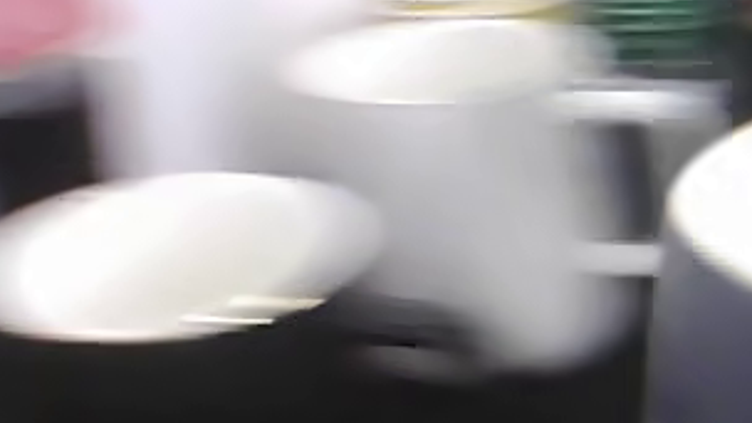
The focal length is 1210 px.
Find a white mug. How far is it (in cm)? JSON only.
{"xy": [451, 119], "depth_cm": 31.9}
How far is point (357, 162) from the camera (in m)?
0.340
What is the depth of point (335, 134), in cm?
34.6
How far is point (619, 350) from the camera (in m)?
0.344
